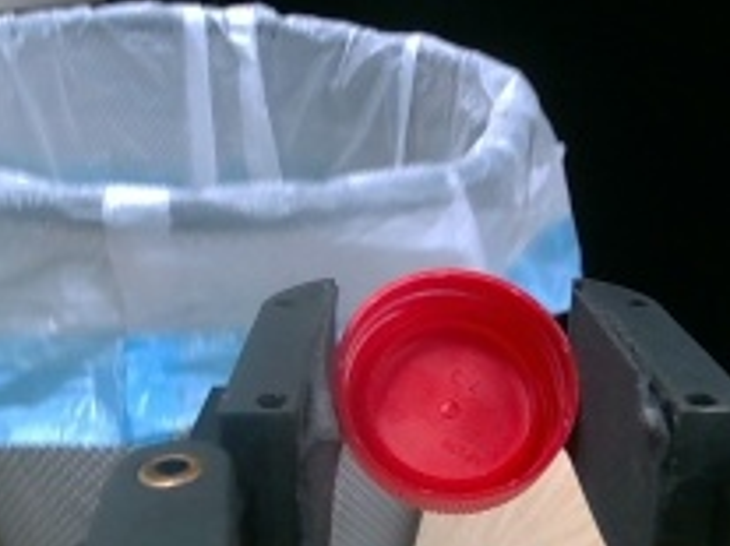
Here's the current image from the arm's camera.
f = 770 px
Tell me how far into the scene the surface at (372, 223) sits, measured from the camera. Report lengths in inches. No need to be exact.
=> 7 inches
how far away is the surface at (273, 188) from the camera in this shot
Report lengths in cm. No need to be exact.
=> 18 centimeters
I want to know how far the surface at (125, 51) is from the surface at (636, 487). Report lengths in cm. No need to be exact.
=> 34 centimeters
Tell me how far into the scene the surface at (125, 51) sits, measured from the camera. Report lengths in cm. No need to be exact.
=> 36 centimeters
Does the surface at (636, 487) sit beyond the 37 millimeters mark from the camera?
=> Yep
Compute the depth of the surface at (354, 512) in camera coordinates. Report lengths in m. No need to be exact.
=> 0.27 meters
